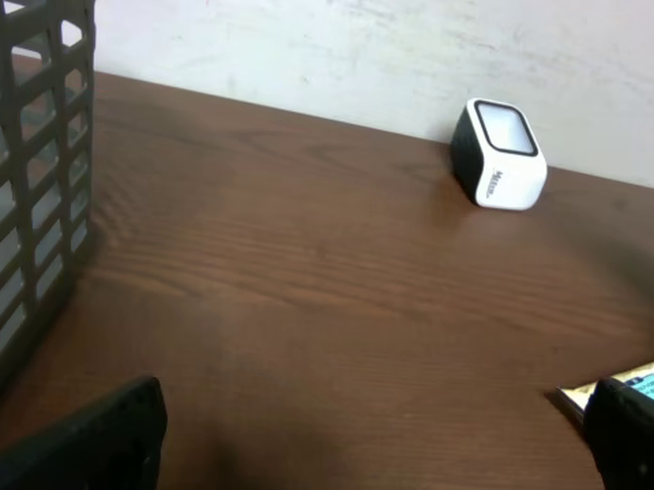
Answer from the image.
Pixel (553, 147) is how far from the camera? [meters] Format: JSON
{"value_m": 0.622}

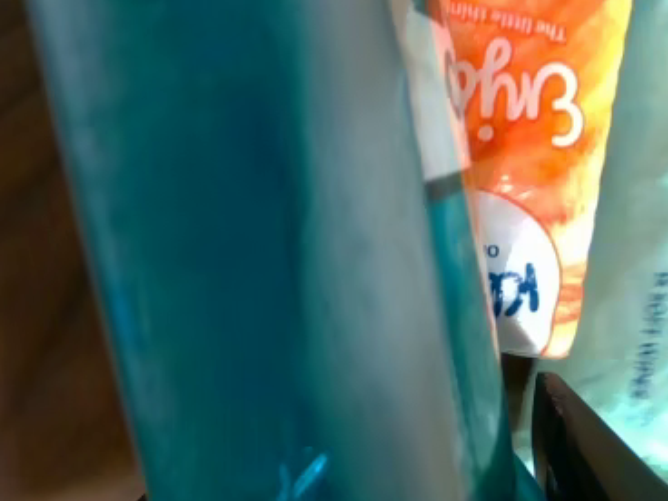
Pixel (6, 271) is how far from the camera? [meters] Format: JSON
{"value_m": 0.106}

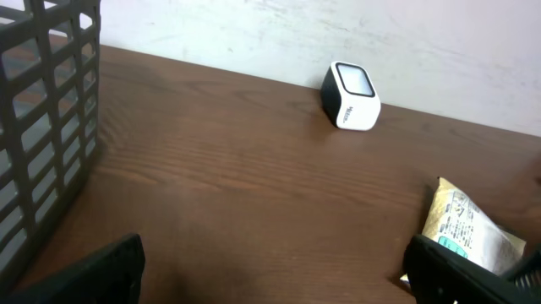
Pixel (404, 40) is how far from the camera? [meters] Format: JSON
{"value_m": 0.580}

